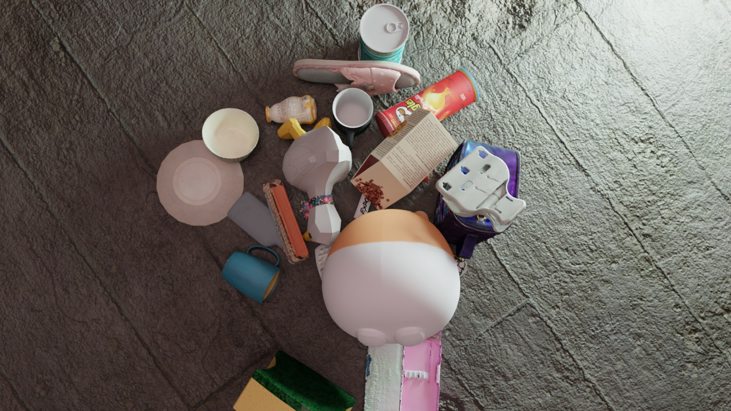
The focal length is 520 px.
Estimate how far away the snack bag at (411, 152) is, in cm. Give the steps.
Edges: (364, 198), (441, 124)
True span ≈ 21.7 cm
Span in pixels = sqrt((441 - 364)^2 + (198 - 124)^2) = 107 px
Depth = focal length * true span / span in pixels = 520 * 21.7 / 107 = 105.5 cm
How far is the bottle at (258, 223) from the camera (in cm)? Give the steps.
Edges: (232, 205), (282, 247)
True span ≈ 14.0 cm
Span in pixels = sqrt((282 - 232)^2 + (247 - 205)^2) = 65 px
Depth = focal length * true span / span in pixels = 520 * 14.0 / 65 = 112.0 cm
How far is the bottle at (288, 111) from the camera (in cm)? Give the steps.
Edges: (265, 109), (316, 109)
True span ≈ 11.2 cm
Span in pixels = 316 - 265 = 51 px
Depth = focal length * true span / span in pixels = 520 * 11.2 / 51 = 114.2 cm
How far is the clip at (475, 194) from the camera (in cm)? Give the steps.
Edges: (456, 164), (509, 225)
True span ≈ 14.7 cm
Span in pixels = sqrt((509 - 456)^2 + (225 - 164)^2) = 81 px
Depth = focal length * true span / span in pixels = 520 * 14.7 / 81 = 94.4 cm
